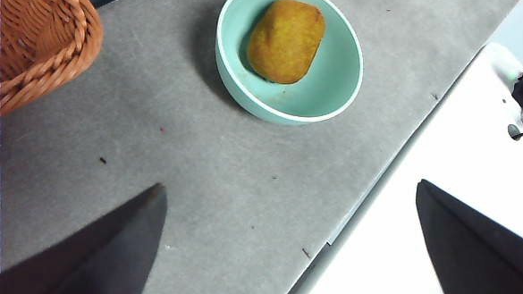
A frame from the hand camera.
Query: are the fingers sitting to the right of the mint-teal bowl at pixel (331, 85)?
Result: no
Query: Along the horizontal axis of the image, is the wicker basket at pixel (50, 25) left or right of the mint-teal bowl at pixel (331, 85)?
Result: left
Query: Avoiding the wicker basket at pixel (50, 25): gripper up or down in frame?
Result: down
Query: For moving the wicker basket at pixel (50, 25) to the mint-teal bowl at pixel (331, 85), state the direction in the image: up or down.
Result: down
